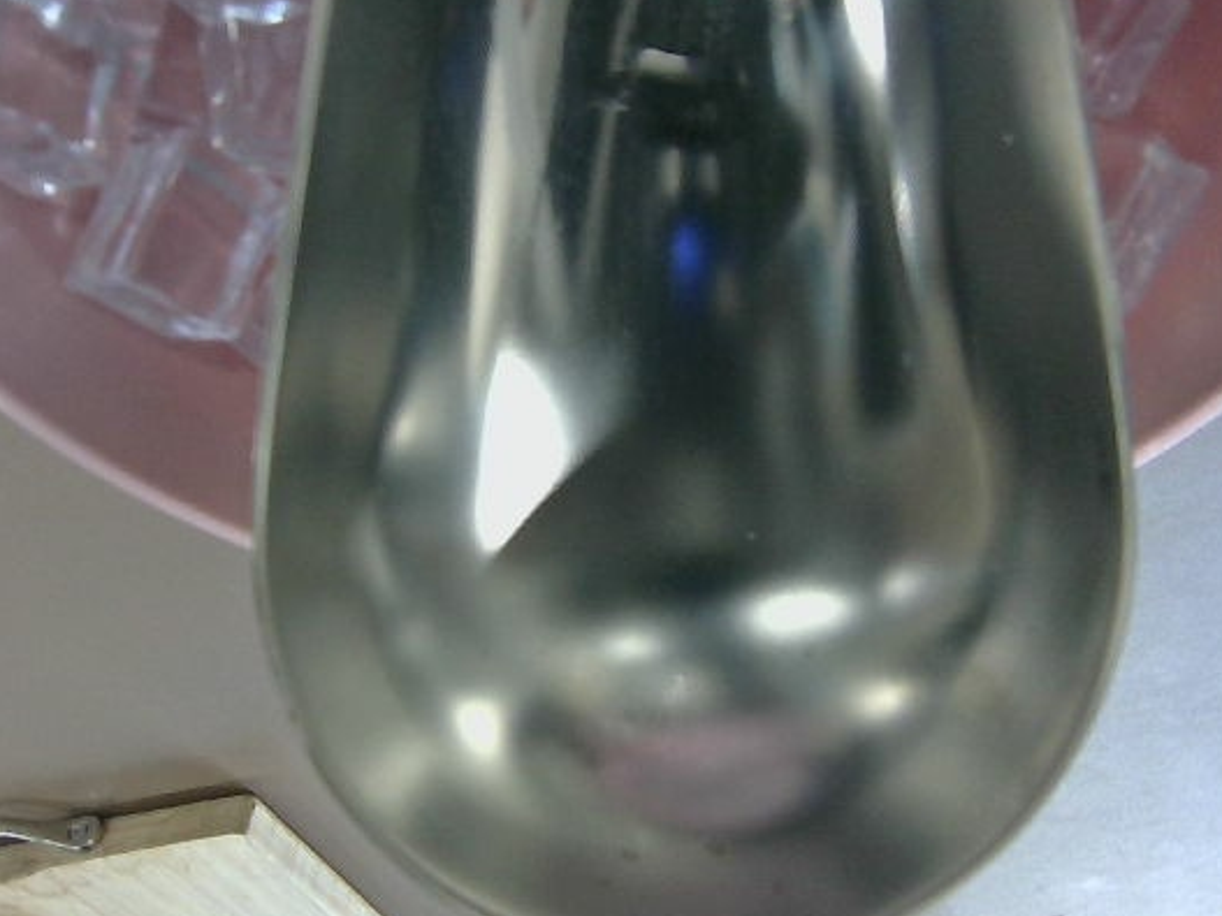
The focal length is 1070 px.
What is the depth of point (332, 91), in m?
0.12
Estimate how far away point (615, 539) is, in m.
0.14
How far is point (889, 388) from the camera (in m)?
0.14
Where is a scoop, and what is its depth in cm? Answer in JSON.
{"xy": [696, 509], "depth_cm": 14.0}
